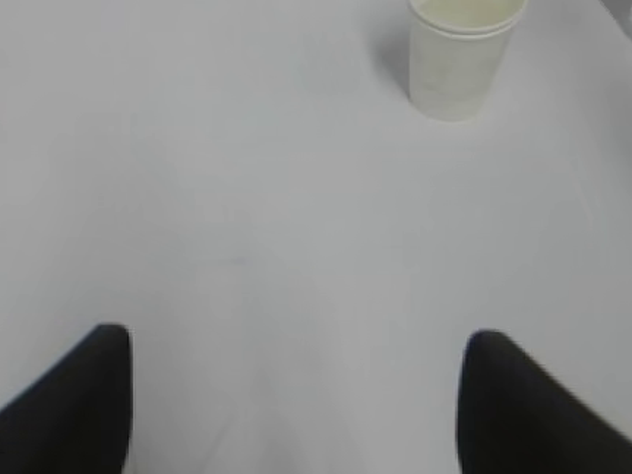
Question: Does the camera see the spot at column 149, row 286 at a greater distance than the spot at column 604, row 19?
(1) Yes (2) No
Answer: 2

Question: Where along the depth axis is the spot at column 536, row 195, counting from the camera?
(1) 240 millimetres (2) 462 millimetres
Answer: 2

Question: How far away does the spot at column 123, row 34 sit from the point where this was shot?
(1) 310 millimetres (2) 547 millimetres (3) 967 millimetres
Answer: 2

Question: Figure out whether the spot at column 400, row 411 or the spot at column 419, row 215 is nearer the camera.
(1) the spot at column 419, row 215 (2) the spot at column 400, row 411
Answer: 2

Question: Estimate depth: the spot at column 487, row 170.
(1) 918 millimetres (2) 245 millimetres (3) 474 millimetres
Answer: 3

